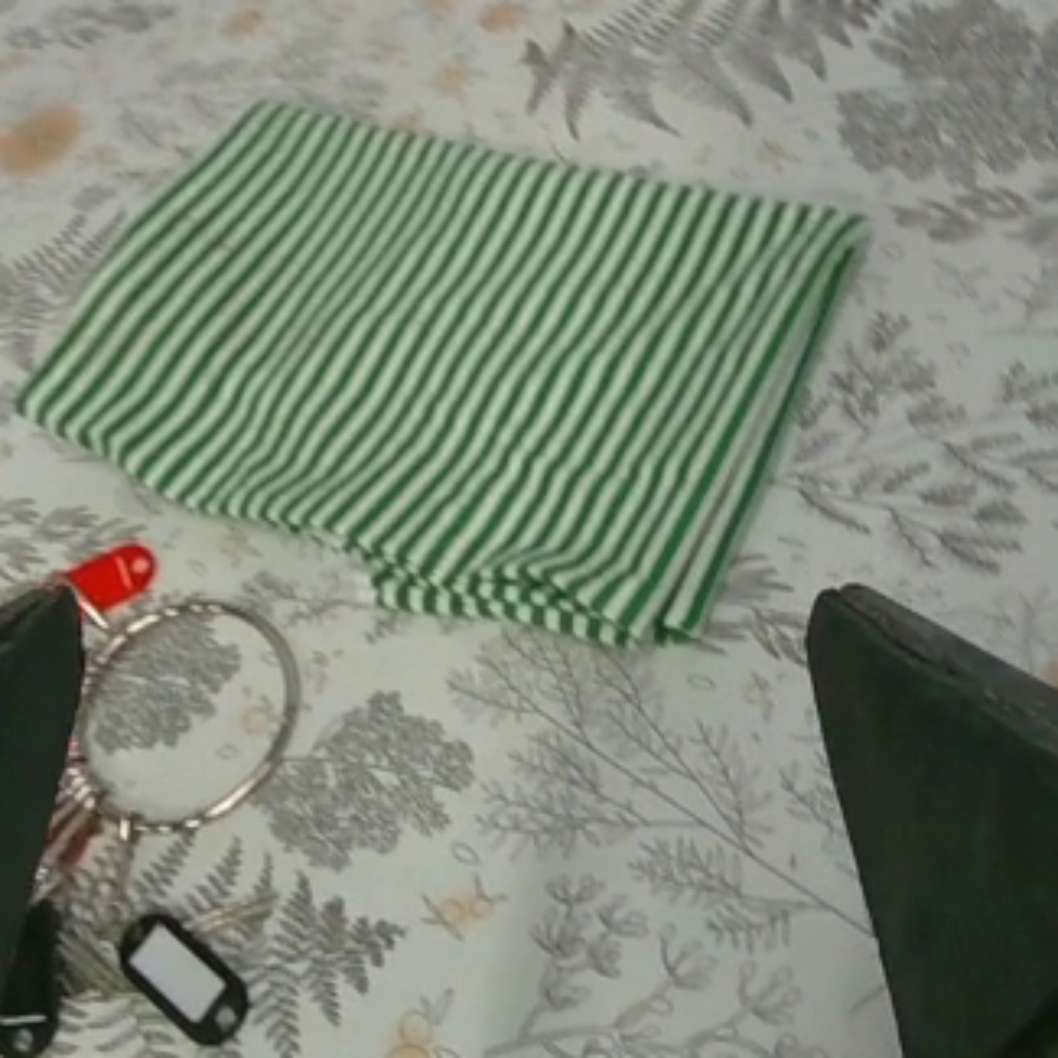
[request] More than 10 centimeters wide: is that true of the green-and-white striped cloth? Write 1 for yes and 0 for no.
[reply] 1
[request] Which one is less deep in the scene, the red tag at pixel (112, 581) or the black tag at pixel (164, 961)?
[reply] the black tag
